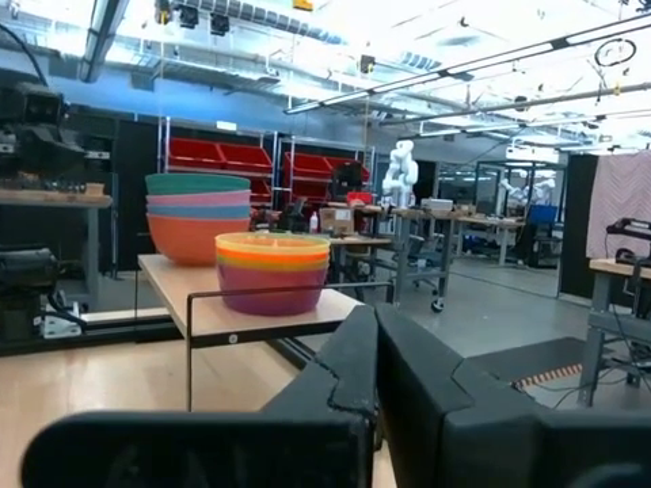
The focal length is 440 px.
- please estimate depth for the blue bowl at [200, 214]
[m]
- Close to 0.570 m.
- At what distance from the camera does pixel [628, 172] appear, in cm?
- Its depth is about 418.0 cm.
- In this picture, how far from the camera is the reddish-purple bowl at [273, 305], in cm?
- Close to 40.4 cm.
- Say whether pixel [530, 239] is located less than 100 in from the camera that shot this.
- No
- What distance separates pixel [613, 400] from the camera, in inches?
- 92.6 in or so.
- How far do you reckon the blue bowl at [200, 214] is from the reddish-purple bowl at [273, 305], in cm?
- About 22.3 cm.
